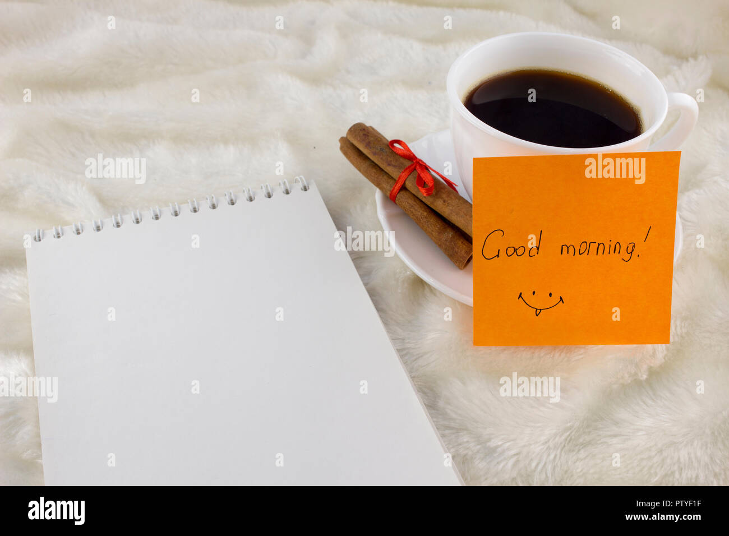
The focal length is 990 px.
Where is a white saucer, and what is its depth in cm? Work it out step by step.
Position in the image: (425, 246)
Edges: (377, 211), (674, 262)
Span in pixels = sqrt((674 - 377)**2 + (262 - 211)**2) = 301 px
Actual span ~ 12.8 cm
Distance = focal length * actual span / span in pixels = 990 * 12.8 / 301 = 42.1 cm
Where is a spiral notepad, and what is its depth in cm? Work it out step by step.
Position in the image: (218, 352)
Edges: (32, 300), (423, 407)
Span in pixels = sqrt((423 - 32)**2 + (407 - 300)**2) = 405 px
Actual span ~ 16.4 cm
Distance = focal length * actual span / span in pixels = 990 * 16.4 / 405 = 40.1 cm
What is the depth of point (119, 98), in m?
0.532
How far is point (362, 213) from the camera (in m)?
0.465
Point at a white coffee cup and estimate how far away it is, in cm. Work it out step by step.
Position in the image: (558, 60)
Edges: (448, 96), (691, 97)
Span in pixels = sqrt((691 - 448)**2 + (97 - 96)**2) = 243 px
Actual span ~ 10.0 cm
Distance = focal length * actual span / span in pixels = 990 * 10.0 / 243 = 40.7 cm
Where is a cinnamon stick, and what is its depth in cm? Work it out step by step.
Position in the image: (413, 207)
Edges: (339, 140), (470, 258)
Span in pixels = sqrt((470 - 339)**2 + (258 - 140)**2) = 176 px
Actual span ~ 7.5 cm
Distance = focal length * actual span / span in pixels = 990 * 7.5 / 176 = 42.2 cm
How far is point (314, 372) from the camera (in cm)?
39.6
